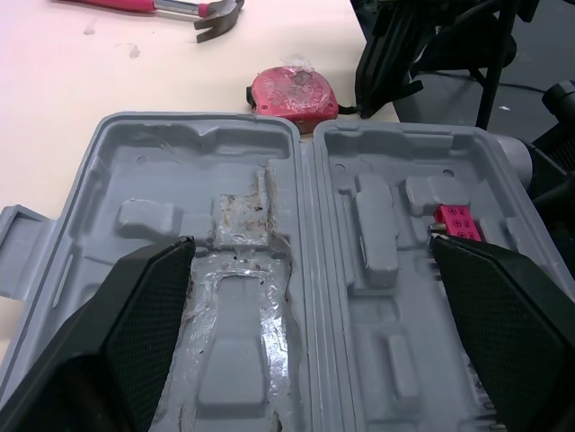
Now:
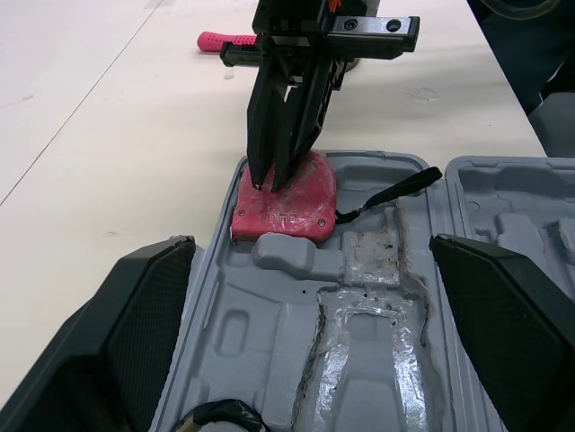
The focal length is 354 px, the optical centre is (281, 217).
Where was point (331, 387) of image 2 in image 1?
[198, 351]
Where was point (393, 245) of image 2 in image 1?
[263, 207]
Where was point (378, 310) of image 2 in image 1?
[247, 272]
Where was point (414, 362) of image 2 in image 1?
[279, 317]
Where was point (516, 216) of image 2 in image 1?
[372, 176]
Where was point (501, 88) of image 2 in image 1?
hidden
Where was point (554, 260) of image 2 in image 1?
[402, 214]
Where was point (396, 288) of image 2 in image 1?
[265, 249]
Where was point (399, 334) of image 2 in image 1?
[266, 292]
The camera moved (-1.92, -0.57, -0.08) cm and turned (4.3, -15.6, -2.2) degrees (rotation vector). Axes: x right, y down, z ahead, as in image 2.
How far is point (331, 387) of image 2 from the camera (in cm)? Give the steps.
Same point in image 1: (198, 351)
Lens distortion: small
With the camera's turn undone = (198, 351) rotated by (-4.3, 15.6, 2.2) degrees = (289, 377)
Parallax in x = 289 − 331 = -42 px
Pixels from centre = 289 − 281 = 8 px
Depth = (focal length × move right − pixels from centre × move ahead) ÷ parallax = (354 × (-1.92) − 8 × (-0.08)) ÷ (-42) = (-679.68 − (-0.64)) ÷ (-42) = -679.04 ÷ (-42) = 16.2 cm
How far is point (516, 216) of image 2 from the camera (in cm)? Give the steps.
Same point in image 1: (372, 176)
Lens distortion: too large to triangulate
Depth by eye ≈ 19.2 cm
